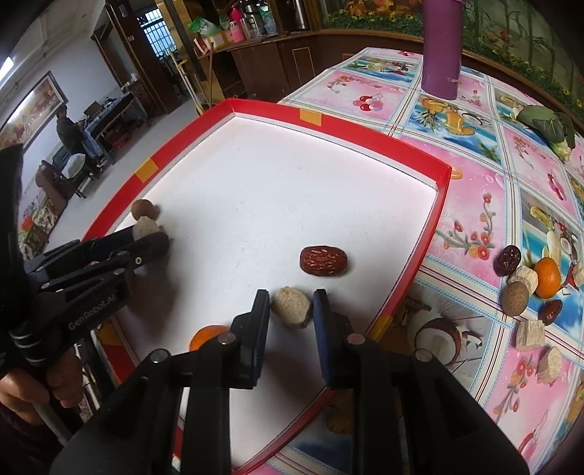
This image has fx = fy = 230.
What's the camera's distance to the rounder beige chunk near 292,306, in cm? It's roughly 11 cm from the lens.
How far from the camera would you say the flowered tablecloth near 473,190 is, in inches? Approximately 6 in.
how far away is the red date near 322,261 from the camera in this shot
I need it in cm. I'd estimate 12 cm.
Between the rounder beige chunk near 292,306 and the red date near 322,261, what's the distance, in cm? 3 cm or so.
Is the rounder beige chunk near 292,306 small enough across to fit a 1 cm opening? no
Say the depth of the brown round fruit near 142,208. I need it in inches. That's 7 in.
